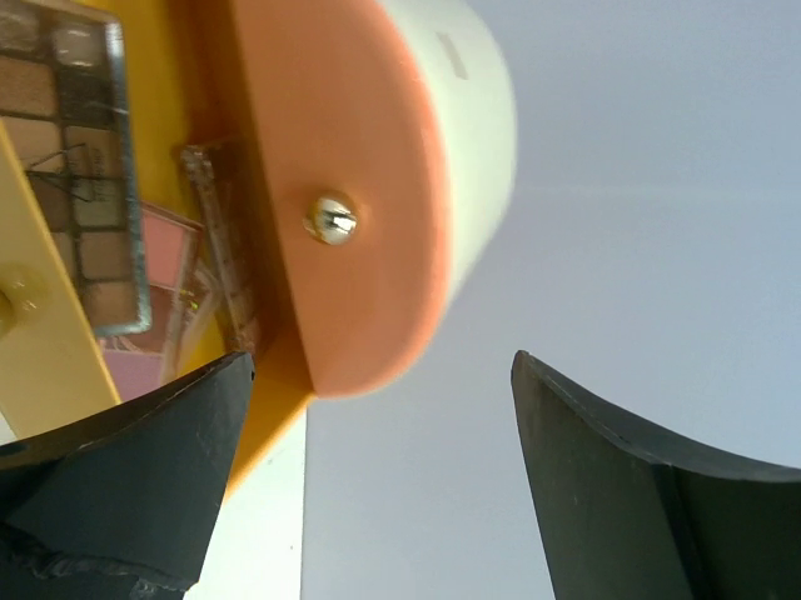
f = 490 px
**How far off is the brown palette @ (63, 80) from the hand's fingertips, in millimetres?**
Close to 167 millimetres.

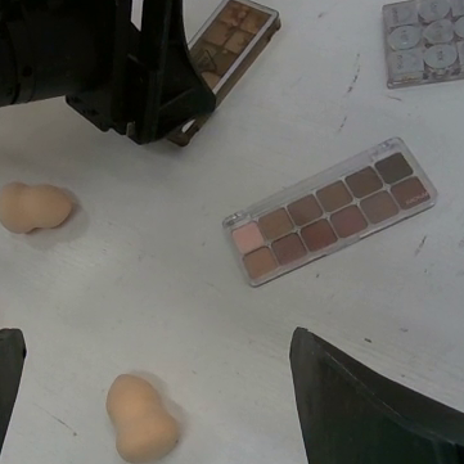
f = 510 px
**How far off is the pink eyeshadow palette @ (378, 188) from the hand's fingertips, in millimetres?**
Close to 240 millimetres.

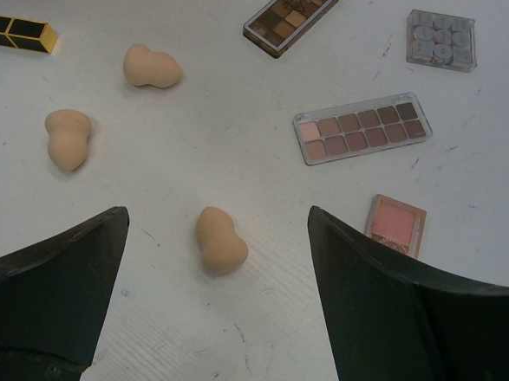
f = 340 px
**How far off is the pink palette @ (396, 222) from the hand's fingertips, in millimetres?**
Close to 224 millimetres.

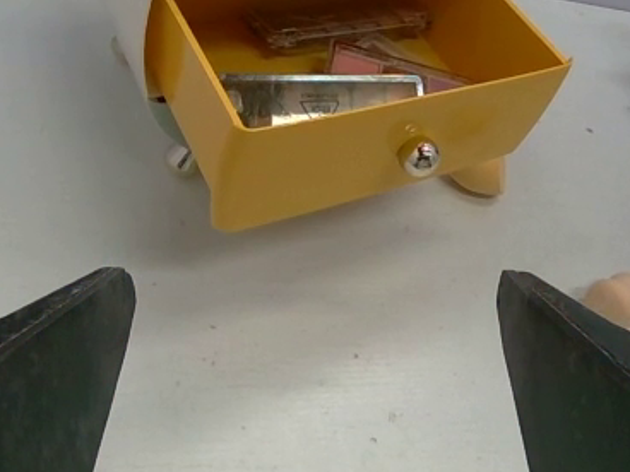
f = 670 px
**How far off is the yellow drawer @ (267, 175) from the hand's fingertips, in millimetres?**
Close to 189 millimetres.

